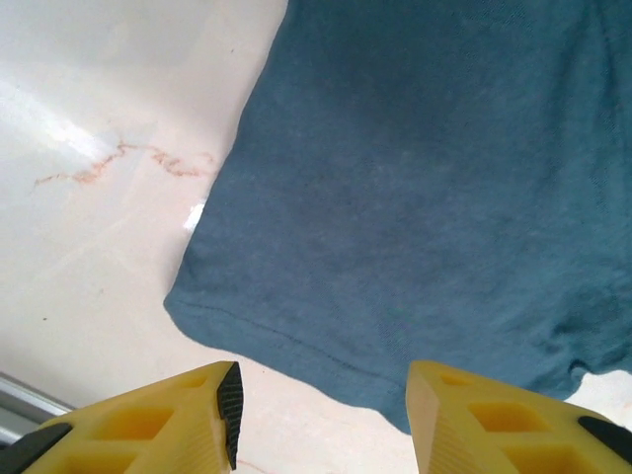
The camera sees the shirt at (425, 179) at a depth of 14.1 centimetres.
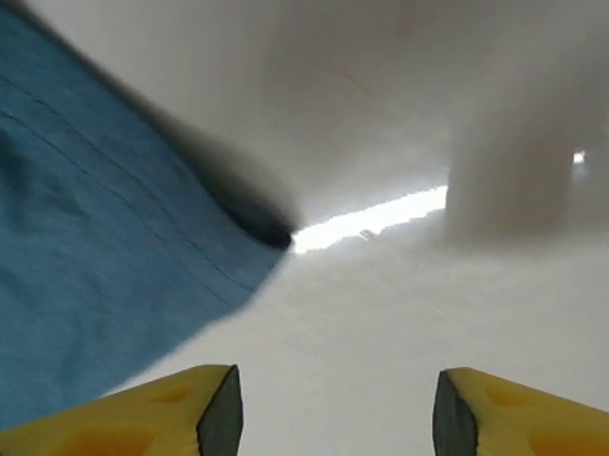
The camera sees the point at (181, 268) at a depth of 12.5 centimetres.
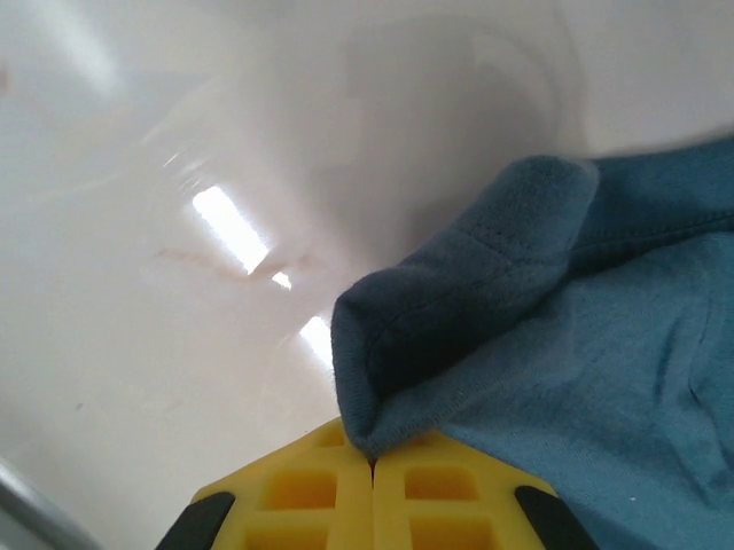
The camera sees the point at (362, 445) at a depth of 7.7 centimetres.
